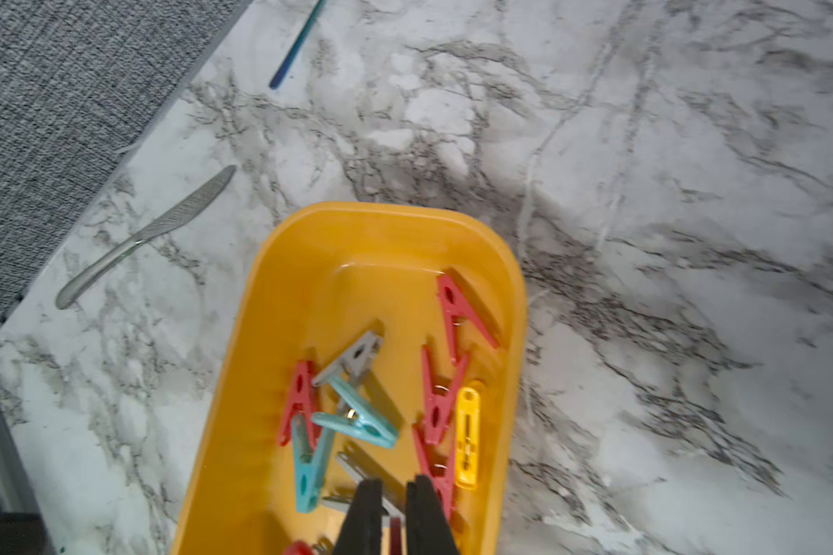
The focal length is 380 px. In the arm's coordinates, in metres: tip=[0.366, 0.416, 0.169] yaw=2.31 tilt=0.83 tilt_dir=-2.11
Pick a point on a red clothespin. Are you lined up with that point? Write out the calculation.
Red clothespin: at (450, 296)
Spot straight below the gripper: (464, 458)
Offset right in the picture ≈ -0.006 m
Offset up in the picture ≈ 0.092 m
Picture right, in the arm's axes = (cos(yaw), sin(yaw)) = (cos(2.31), sin(2.31)) = (-0.674, 0.739)
Picture up, in the arm's axes = (-sin(yaw), cos(yaw)) = (-0.739, -0.674)
Move = offset right · picture right + offset up · picture up = -0.006 · (-0.674, 0.739) + 0.092 · (-0.739, -0.674) = (-0.064, -0.066) m
New position = tip + move = (0.366, 0.416) + (-0.064, -0.066) = (0.302, 0.350) m
Length of the move = √((-0.064)² + (-0.066)²) = 0.092 m
Lined up (within 0.02 m)? 0.092 ≥ 0.02, so no
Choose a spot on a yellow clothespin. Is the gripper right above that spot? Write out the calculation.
Yellow clothespin: at (470, 393)
Spot straight below the gripper: (464, 458)
Offset right in the picture ≈ 0.006 m
Offset up in the picture ≈ 0.033 m
Picture right, in the arm's axes = (cos(yaw), sin(yaw)) = (cos(2.31), sin(2.31)) = (-0.674, 0.739)
Picture up, in the arm's axes = (-sin(yaw), cos(yaw)) = (-0.739, -0.674)
Move = offset right · picture right + offset up · picture up = 0.006 · (-0.674, 0.739) + 0.033 · (-0.739, -0.674) = (-0.028, -0.018) m
New position = tip + move = (0.366, 0.416) + (-0.028, -0.018) = (0.338, 0.398) m
Length of the move = √((-0.028)² + (-0.018)²) = 0.033 m
Lined up (within 0.02 m)? 0.033 ≥ 0.02, so no
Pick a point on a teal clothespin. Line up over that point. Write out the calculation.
Teal clothespin: at (367, 427)
Spot straight below the gripper: (464, 458)
Offset right in the picture ≈ -0.062 m
Offset up in the picture ≈ 0.014 m
Picture right, in the arm's axes = (cos(yaw), sin(yaw)) = (cos(2.31), sin(2.31)) = (-0.674, 0.739)
Picture up, in the arm's axes = (-sin(yaw), cos(yaw)) = (-0.739, -0.674)
Move = offset right · picture right + offset up · picture up = -0.062 · (-0.674, 0.739) + 0.014 · (-0.739, -0.674) = (0.031, -0.055) m
New position = tip + move = (0.366, 0.416) + (0.031, -0.055) = (0.397, 0.361) m
Length of the move = √(0.031² + (-0.055)²) = 0.063 m
Lined up to begin with (within 0.02 m)? 0.063 ≥ 0.02, so no
